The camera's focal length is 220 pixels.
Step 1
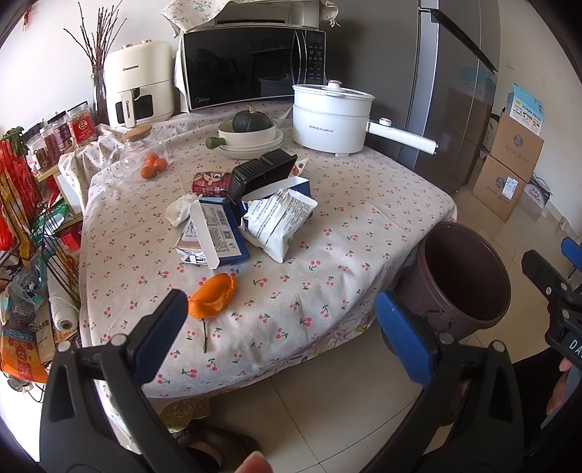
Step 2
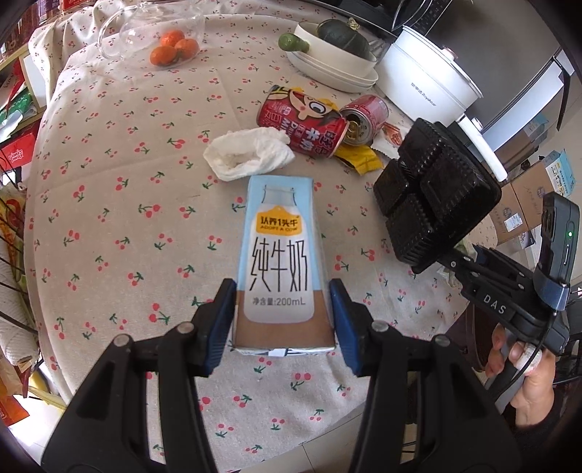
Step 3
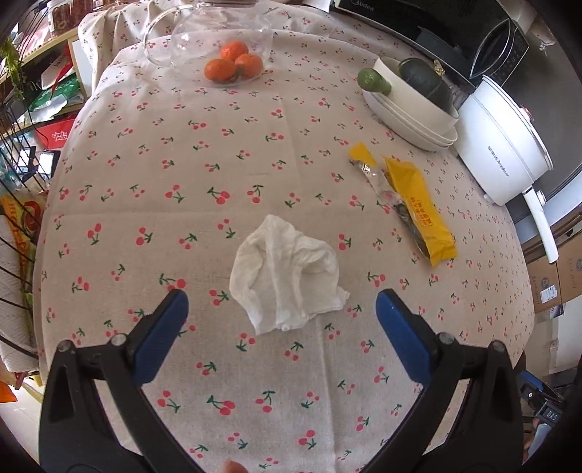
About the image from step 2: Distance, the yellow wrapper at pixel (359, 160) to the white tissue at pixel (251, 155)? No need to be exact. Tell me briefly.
Roughly 136 mm.

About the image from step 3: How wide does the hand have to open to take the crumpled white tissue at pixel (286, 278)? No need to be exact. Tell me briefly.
Somewhere near 71 mm.

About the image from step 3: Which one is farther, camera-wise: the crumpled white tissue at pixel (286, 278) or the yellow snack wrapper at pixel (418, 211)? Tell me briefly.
Farther: the yellow snack wrapper

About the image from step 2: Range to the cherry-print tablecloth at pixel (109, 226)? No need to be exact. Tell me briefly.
Looks like 139 mm.

